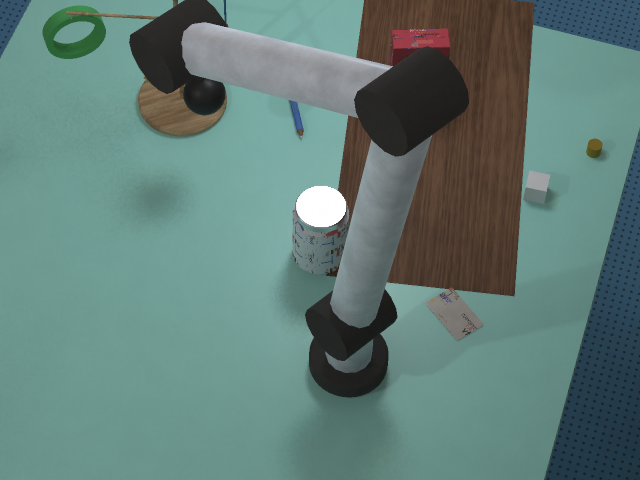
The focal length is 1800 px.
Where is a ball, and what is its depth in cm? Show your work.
Pixel: (204, 95)
Edge pixels: (183, 91), (223, 101)
Apparent span = sqrt((223 - 183)**2 + (101 - 91)**2) = 41 px
Real span ~ 6.5 cm
Distance from the camera = focal length * real span / apparent span = 1800 * 6.5 / 41 = 285.4 cm
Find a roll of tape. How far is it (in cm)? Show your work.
Pixel: (79, 46)
Edge pixels: (46, 42), (102, 21)
Apparent span = sqrt((102 - 46)**2 + (42 - 21)**2) = 60 px
Real span ~ 9.5 cm
Distance from the camera = focal length * real span / apparent span = 1800 * 9.5 / 60 = 285.0 cm
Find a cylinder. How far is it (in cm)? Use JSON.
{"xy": [594, 148], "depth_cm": 305.2}
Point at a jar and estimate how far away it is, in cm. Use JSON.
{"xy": [319, 229], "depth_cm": 281.9}
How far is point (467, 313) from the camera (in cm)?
289.0
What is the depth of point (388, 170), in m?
2.266
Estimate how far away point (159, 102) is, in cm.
310.1
